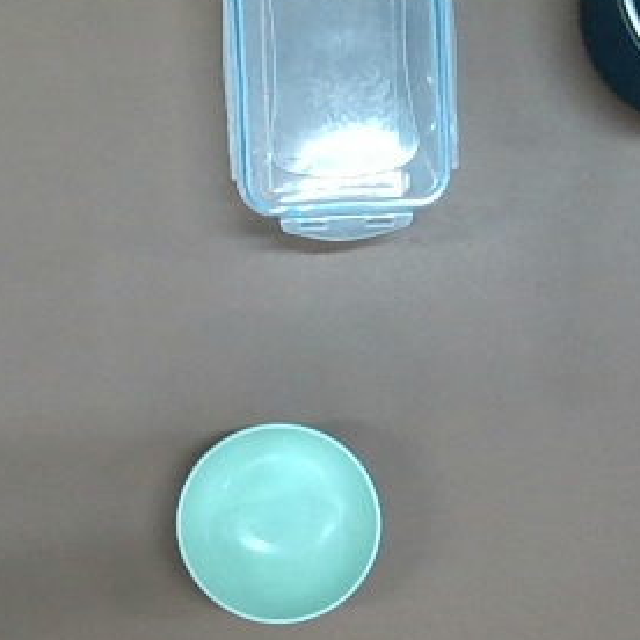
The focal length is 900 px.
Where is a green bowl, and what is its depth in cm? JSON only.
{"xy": [279, 508], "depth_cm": 63.3}
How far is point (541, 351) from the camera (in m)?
0.63
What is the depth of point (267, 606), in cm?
62.5
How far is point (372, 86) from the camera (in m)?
0.55
